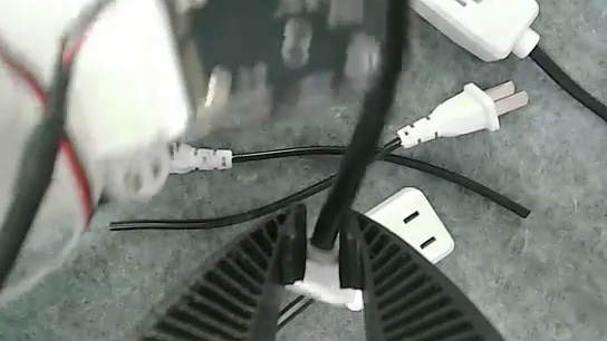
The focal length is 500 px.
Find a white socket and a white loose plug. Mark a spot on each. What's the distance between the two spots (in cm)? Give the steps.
White socket: at (410, 224), depth ≈ 19.5 cm
White loose plug: at (465, 111), depth ≈ 19.7 cm
Offset in the image plane ≈ 4.9 cm
Depth offset = 19.7 - 19.5 = 0.2 cm
Distance = √(offset in the image plane² + depth offset²) = √(4.9² + 0.2²) = 4.9 cm
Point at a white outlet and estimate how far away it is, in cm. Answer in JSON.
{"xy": [473, 9], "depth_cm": 19.7}
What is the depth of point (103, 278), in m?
0.212
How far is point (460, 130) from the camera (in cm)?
19.8
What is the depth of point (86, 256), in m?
0.212
